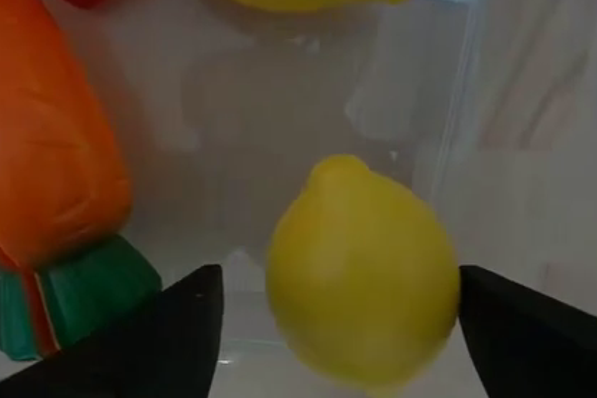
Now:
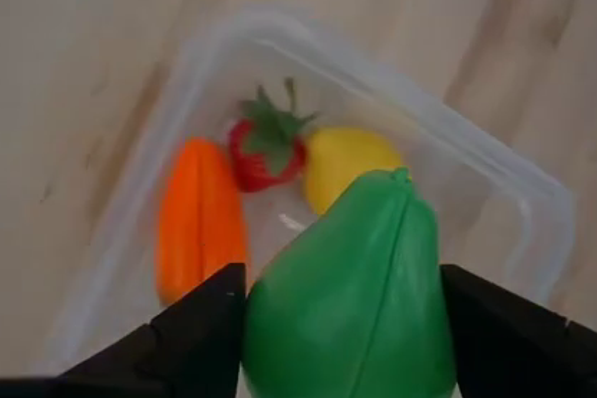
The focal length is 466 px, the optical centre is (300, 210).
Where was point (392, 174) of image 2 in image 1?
moved
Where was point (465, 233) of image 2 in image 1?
out of view
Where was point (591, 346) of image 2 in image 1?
on the gripper
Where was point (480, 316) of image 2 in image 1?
on the gripper
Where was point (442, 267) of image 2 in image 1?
on the gripper
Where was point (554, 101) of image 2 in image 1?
out of view
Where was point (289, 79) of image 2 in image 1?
out of view
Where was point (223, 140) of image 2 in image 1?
out of view
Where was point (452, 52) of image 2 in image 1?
out of view
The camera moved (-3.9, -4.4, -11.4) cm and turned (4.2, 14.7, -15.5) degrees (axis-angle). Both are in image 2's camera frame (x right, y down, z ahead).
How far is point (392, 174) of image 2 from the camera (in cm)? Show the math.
In image 1: it moved, so can't triangulate
Estimated depth ≈ 10.1 cm
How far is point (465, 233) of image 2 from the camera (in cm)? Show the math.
In image 1: out of view, so can't triangulate
Estimated depth ≈ 25.9 cm
